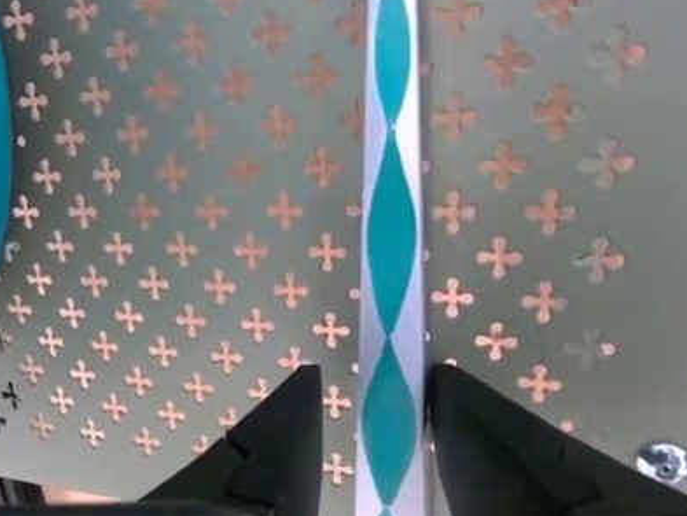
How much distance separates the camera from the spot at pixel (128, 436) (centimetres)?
13.5 cm
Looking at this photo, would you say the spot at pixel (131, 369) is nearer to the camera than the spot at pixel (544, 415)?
nope
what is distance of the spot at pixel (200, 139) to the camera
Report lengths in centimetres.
10.8 cm
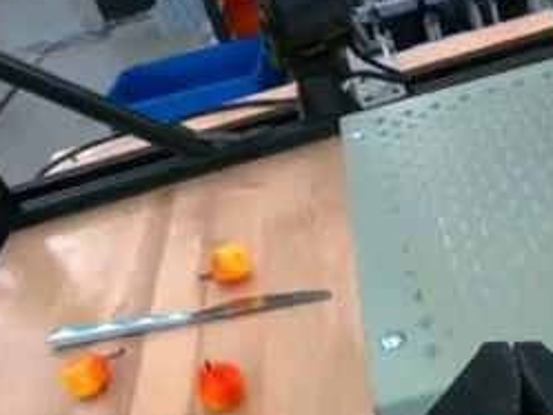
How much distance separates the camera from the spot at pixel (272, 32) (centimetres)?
72.5 cm
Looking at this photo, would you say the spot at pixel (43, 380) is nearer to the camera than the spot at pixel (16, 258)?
yep
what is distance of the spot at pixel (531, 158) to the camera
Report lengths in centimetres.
31.7 cm
